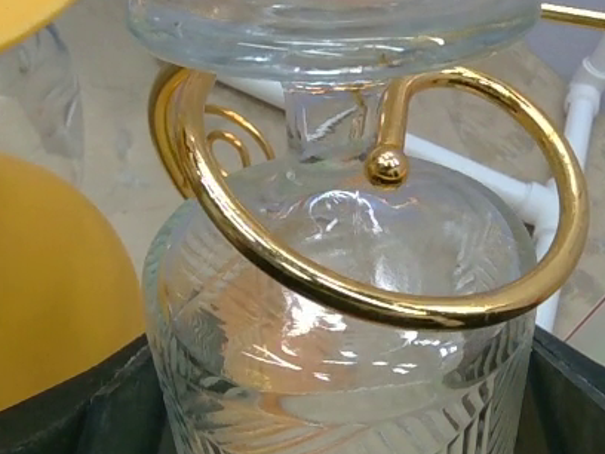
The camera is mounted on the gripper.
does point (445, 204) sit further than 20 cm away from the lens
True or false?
False.
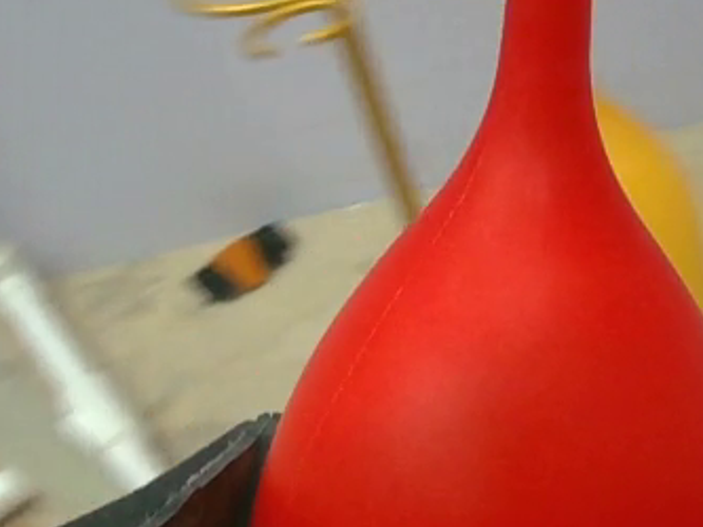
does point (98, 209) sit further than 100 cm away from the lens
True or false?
False.
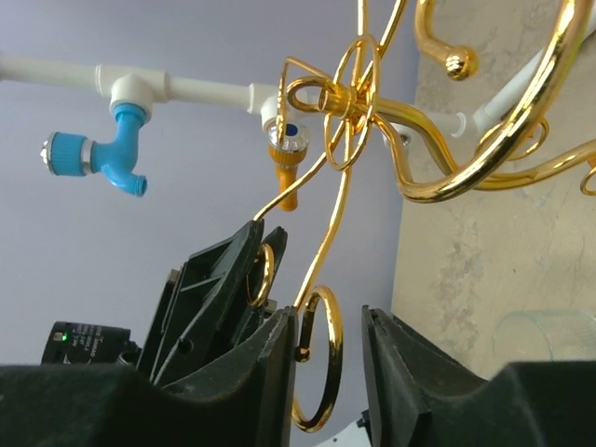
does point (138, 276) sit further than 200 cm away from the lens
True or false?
False.
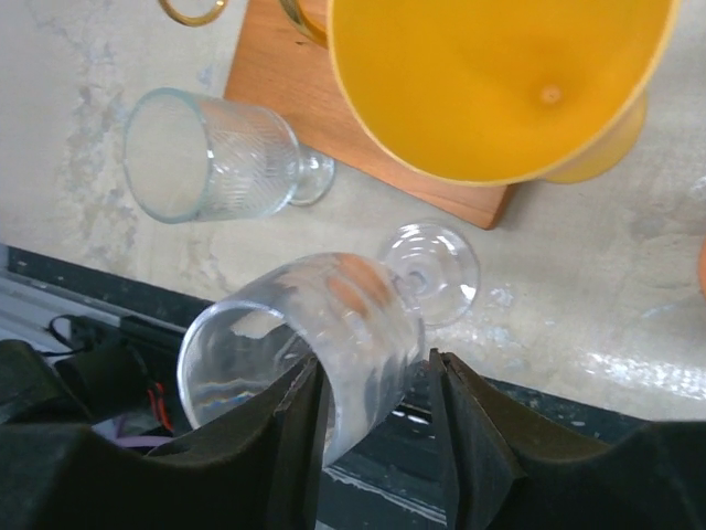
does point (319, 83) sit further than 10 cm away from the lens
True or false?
True.
